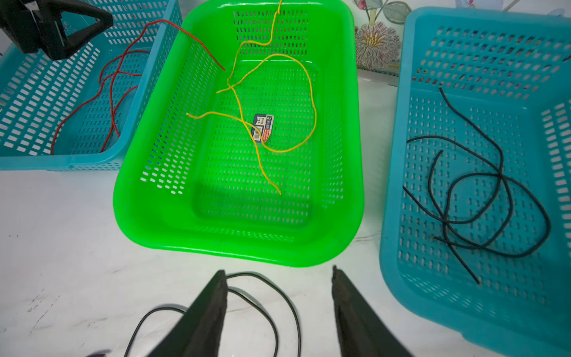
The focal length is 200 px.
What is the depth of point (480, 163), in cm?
28.8
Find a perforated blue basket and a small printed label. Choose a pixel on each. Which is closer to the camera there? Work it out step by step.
Perforated blue basket: at (496, 57), depth ≈ 28.4 cm
Small printed label: at (262, 123), depth ≈ 34.0 cm
Comparison: 28.4 < 34.0
Closer: perforated blue basket
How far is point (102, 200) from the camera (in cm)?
32.1
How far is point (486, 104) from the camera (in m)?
0.323
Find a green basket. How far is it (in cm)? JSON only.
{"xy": [195, 198], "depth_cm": 30.3}
